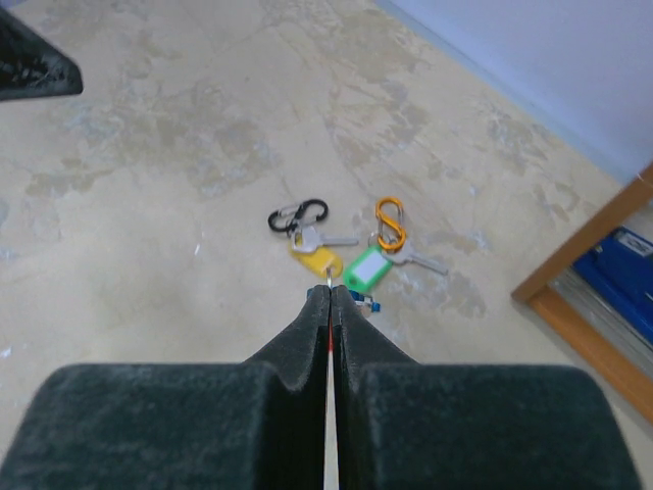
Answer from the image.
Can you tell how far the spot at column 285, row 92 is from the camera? Approximately 0.401 m
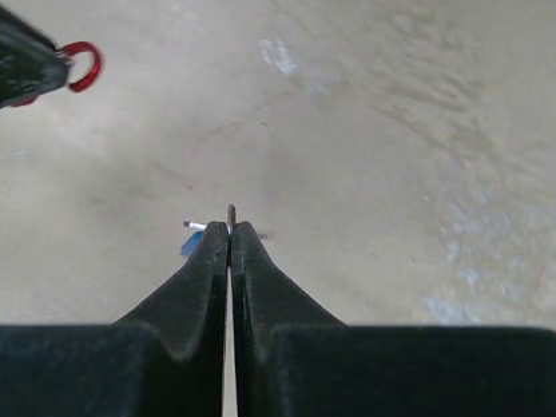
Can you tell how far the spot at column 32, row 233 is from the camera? Approximately 0.273 m
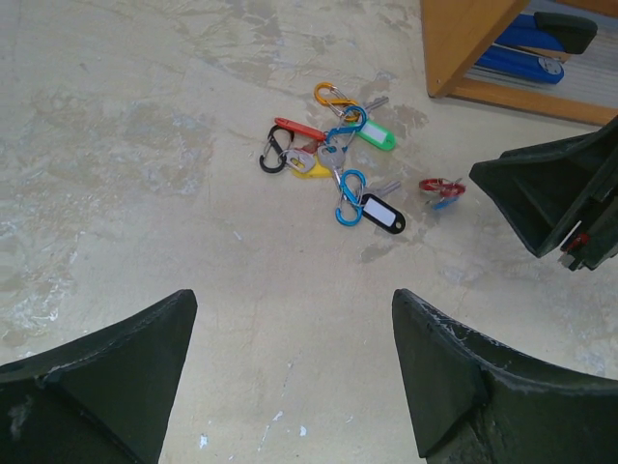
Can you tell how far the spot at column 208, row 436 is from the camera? Approximately 0.262 m
